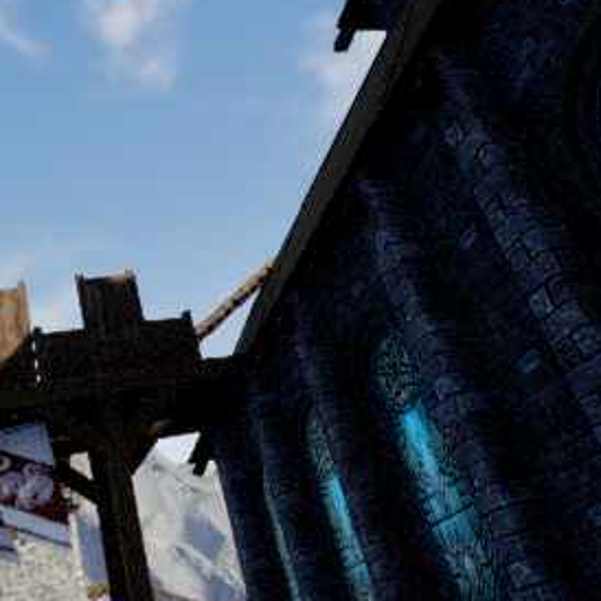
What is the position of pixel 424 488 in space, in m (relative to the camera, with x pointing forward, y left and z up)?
(9.21, -1.57, -2.41)

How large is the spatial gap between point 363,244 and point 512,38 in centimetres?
369

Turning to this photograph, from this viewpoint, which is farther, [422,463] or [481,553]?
[422,463]

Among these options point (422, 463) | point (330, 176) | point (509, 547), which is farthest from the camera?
point (330, 176)

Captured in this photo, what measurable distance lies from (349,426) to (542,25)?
6066 mm

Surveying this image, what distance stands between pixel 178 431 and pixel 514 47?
11.6 metres

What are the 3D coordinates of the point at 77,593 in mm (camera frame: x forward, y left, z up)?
(41441, 13342, -17376)

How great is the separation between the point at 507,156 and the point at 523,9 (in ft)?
4.51

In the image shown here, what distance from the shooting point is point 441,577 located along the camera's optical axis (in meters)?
9.04

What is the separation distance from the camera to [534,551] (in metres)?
6.93

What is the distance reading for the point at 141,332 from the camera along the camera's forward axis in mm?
13566

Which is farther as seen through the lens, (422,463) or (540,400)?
(422,463)

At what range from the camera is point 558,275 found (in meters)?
6.05

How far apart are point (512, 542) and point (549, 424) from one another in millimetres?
1199

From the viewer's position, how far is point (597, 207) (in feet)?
19.6

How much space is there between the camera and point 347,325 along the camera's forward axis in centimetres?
1052

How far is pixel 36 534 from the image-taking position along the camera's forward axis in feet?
37.9

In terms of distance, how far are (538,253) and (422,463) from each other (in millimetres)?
3952

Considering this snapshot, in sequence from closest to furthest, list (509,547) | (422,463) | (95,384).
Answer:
1. (509,547)
2. (422,463)
3. (95,384)

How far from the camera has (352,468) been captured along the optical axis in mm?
10072

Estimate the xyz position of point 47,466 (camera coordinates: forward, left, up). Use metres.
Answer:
(12.51, 4.61, -2.98)

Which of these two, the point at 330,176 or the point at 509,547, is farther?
the point at 330,176

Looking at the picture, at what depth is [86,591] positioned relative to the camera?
44077mm
